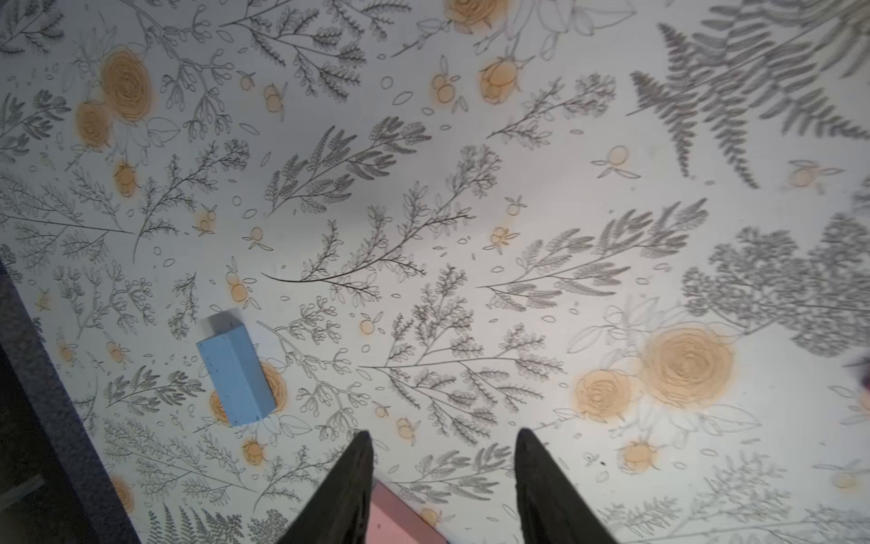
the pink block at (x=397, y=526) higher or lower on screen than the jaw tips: lower
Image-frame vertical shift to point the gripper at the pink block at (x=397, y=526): down
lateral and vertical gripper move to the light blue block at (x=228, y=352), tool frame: 13.8 cm to the left, 4.7 cm down
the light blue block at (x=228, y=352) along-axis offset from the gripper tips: 9.4 cm
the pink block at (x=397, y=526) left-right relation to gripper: left
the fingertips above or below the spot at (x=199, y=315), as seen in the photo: below
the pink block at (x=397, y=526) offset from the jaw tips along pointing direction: 4.4 cm
